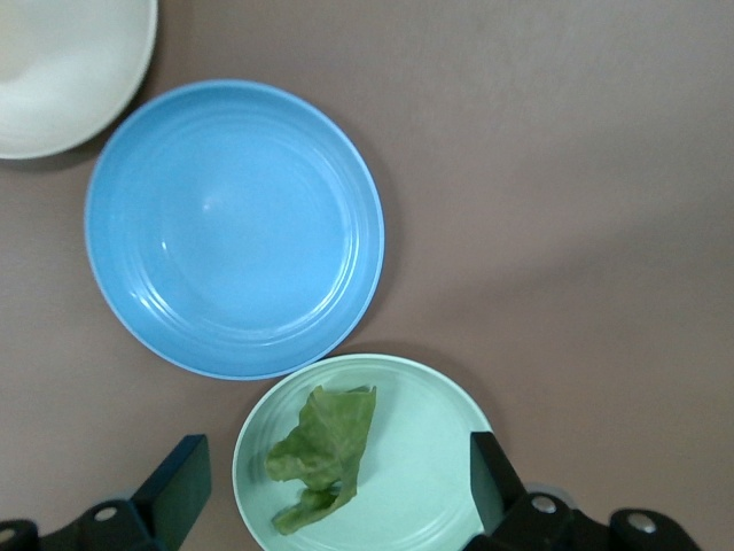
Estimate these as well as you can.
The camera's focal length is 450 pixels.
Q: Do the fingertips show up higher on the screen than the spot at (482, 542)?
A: Yes
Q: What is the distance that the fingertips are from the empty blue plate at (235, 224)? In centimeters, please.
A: 19.5 centimeters
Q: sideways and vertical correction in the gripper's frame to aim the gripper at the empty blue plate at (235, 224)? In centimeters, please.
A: Left: 8.2 centimeters, then up: 7.9 centimeters
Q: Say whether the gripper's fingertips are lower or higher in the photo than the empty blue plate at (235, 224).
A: Lower
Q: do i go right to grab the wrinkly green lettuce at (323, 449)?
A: No
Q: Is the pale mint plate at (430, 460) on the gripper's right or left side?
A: Right
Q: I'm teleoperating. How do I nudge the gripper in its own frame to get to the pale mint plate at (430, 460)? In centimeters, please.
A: Right: 6.0 centimeters, then down: 10.3 centimeters, then forward: 16.8 centimeters
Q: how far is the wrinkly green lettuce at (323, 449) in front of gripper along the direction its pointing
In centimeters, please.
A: 14.5 centimeters
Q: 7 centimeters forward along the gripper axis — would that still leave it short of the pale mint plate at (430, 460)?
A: Yes
